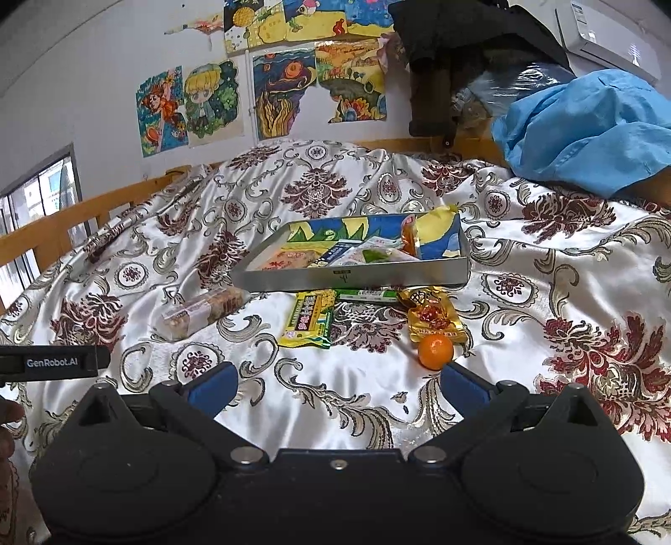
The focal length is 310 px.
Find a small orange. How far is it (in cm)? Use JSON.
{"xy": [436, 351], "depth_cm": 27.3}
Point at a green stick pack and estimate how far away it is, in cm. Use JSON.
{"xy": [369, 294], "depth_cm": 40.1}
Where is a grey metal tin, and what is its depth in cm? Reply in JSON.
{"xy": [352, 278], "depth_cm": 42.3}
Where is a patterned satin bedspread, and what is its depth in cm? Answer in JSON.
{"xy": [545, 293], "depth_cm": 31.7}
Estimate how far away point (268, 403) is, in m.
0.255
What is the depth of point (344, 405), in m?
0.250
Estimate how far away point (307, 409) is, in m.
0.244
